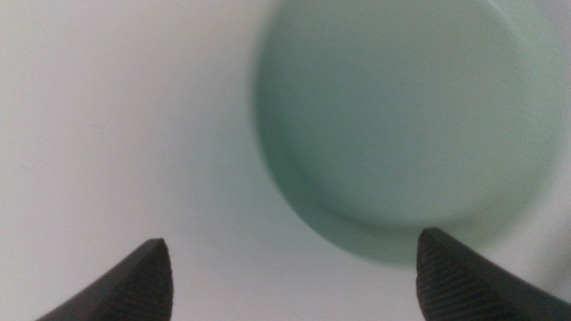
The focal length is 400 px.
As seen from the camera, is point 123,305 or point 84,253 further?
point 84,253

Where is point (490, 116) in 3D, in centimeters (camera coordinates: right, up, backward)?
(12.3, 2.9, -25.0)

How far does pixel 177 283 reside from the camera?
0.248 metres

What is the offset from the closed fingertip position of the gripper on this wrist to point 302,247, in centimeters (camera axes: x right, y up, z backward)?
(0.4, -2.4, -13.1)

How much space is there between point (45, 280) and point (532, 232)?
0.300 meters

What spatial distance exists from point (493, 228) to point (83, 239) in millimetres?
251

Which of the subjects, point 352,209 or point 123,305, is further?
point 352,209

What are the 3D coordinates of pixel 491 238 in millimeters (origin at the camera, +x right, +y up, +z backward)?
(125, -47, -253)

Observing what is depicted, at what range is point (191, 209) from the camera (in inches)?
9.70

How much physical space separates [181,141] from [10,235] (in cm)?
11.7

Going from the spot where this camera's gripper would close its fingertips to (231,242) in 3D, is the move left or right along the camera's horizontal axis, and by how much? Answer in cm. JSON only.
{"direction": "left", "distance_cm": 4.0}

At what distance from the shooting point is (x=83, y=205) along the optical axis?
243mm

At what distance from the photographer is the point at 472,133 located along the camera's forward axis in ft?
0.820

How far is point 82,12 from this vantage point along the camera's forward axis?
24.0 cm

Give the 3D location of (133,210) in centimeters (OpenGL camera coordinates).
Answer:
(-9.5, -2.9, -24.5)

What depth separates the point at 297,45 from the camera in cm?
24.4

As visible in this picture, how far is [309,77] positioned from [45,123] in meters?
0.160

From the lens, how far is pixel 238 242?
0.816 feet

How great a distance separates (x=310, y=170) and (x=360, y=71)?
2.66 inches

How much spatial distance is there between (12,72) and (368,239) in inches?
9.29

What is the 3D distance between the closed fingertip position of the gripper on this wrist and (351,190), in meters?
0.135

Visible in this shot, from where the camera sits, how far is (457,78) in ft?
0.814

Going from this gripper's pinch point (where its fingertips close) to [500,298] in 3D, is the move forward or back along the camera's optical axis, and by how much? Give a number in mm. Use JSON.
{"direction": "back", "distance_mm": 39}

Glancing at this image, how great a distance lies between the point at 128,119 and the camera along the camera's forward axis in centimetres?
24.2
